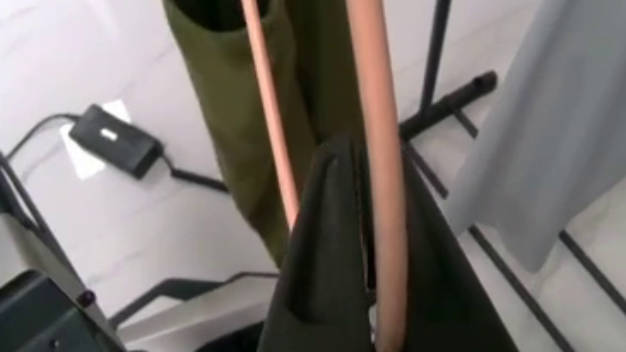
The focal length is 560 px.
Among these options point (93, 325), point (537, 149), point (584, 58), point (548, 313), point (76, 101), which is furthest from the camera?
point (76, 101)

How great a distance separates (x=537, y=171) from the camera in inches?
24.34

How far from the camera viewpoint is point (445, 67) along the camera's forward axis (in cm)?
130.9

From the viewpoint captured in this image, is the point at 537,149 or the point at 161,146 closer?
the point at 537,149

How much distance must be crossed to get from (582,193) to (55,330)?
0.567m

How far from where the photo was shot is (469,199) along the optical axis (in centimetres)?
71.1

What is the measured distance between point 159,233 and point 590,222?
2.949 ft

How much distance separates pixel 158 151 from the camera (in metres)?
1.247

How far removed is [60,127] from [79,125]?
3.33 inches

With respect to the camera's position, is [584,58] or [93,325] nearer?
[93,325]

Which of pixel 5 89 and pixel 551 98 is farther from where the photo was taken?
pixel 5 89

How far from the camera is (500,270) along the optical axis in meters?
1.094

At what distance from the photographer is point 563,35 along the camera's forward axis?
0.442 meters

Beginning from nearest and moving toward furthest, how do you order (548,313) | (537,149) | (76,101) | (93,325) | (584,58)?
(93,325) < (584,58) < (537,149) < (548,313) < (76,101)

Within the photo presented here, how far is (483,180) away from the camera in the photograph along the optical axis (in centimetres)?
66.3

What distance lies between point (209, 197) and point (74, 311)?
32.88 inches

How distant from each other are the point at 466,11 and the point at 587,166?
0.883 metres

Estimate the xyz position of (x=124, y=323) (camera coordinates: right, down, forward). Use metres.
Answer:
(-0.303, 0.237, 0.887)

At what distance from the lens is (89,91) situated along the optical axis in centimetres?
134.4

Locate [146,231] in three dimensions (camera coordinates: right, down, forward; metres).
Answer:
(-0.358, 0.118, 1.192)

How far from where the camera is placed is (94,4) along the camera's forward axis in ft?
4.760

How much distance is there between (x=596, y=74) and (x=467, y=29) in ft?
3.083

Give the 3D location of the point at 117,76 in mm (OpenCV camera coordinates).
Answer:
(-483, -249, 1357)
